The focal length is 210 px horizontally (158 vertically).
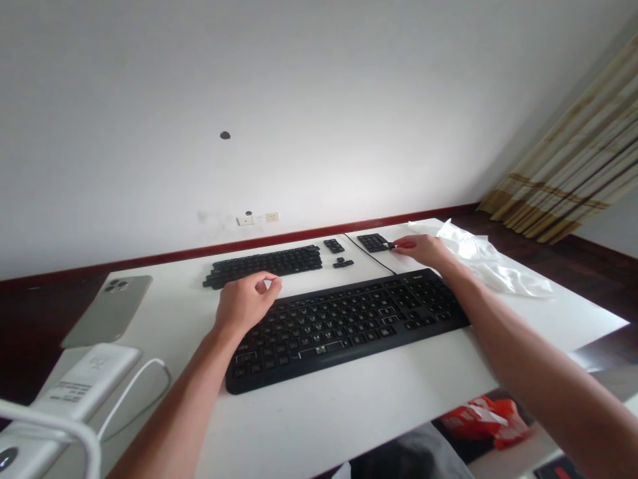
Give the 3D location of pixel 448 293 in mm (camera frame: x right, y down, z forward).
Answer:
(252, 137, 410)

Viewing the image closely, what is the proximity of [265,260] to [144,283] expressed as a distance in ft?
0.818

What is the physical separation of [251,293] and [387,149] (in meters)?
1.475

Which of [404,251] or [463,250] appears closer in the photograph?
[404,251]

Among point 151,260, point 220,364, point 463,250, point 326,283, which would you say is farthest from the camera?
point 151,260

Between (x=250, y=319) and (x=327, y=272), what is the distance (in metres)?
0.204

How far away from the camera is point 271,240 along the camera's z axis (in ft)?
4.947

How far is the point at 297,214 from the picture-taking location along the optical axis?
55.67 inches

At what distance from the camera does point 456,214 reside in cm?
212.0

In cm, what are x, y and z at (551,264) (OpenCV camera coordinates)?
(166.2, 23.7, 153.3)

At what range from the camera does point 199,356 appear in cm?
25.8

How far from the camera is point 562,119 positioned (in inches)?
55.62

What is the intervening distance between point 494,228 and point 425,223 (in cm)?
186.0

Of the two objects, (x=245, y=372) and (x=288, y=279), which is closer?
(x=245, y=372)

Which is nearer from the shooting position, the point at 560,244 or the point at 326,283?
the point at 326,283

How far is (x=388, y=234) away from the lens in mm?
584

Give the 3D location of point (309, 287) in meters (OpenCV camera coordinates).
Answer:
(-0.018, 0.123, 0.400)

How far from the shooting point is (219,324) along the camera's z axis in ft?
0.944

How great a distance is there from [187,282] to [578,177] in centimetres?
234.7

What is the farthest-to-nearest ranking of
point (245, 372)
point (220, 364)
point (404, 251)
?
point (404, 251), point (245, 372), point (220, 364)

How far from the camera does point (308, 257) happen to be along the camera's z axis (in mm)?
492

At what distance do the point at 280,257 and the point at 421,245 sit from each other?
12.44 inches

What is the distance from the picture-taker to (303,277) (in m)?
0.432
